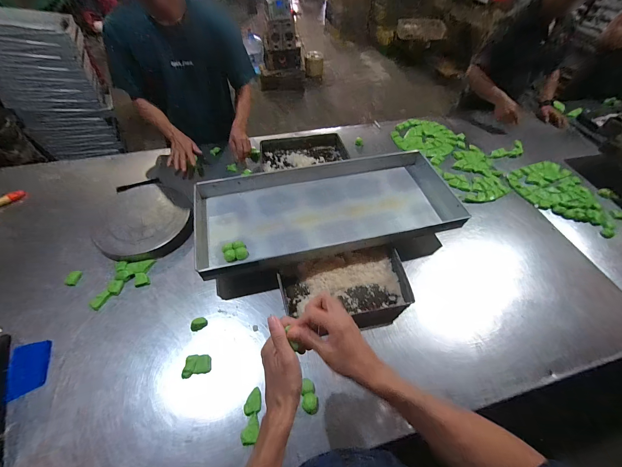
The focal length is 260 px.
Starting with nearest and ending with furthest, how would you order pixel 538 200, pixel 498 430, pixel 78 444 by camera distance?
pixel 498 430
pixel 78 444
pixel 538 200

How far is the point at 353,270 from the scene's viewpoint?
81.0 cm

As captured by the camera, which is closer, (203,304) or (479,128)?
(203,304)

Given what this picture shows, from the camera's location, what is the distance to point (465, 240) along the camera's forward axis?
3.021ft

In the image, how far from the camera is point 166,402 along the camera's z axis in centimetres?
61.8

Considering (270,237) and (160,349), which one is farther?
(270,237)

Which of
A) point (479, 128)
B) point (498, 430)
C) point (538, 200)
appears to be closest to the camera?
point (498, 430)

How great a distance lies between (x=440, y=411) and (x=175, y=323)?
0.663 m

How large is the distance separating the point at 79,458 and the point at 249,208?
0.715 m

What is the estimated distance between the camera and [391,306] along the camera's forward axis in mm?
768

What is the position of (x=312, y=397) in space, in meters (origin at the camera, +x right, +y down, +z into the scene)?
(0.004, 0.382, 0.615)

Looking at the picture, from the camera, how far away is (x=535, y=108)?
4.787ft

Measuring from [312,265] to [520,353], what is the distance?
598 mm

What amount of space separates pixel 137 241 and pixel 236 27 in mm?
905

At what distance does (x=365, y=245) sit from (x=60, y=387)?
85.3cm

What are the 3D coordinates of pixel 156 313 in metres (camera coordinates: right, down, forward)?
(-0.433, 0.224, 0.740)

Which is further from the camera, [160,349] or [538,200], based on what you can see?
[538,200]

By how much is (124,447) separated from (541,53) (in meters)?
2.290

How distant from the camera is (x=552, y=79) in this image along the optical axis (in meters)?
1.418

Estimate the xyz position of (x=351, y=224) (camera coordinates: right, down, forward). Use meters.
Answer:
(0.136, -0.029, 0.884)

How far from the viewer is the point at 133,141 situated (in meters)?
2.100

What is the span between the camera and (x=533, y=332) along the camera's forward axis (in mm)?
726

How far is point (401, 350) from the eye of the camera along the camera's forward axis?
721 millimetres
